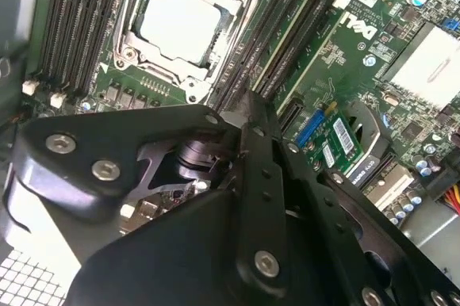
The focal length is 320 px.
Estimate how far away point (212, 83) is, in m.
0.222
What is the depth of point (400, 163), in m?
0.246
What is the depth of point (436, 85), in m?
0.200
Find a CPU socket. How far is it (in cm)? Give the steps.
Location: (187, 6)
Opposite edges: (121, 4), (238, 37)
Apparent size = sqrt((238 - 121)^2 + (37 - 4)^2) = 122 px
Physical size ≈ 7.7 cm
Distance from the camera = focal length * physical size / apparent size = 320 * 7.7 / 122 = 20.2 cm
